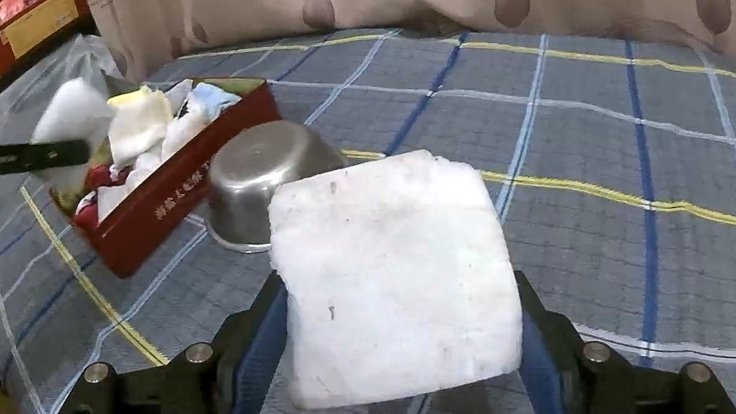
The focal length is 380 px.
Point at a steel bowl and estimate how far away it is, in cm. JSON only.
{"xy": [267, 156], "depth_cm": 26.0}
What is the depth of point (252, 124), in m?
0.349
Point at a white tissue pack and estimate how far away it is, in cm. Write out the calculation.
Location: (390, 254)
Opposite edges: (289, 298), (508, 254)
Span in pixels = √((508 − 289)² + (298 − 254)²) = 223 px
Actual span ≈ 6.4 cm
Depth = focal length × actual span ÷ span in pixels = 380 × 6.4 ÷ 223 = 10.9 cm
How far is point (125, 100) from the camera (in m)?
0.304
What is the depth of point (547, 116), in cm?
31.5
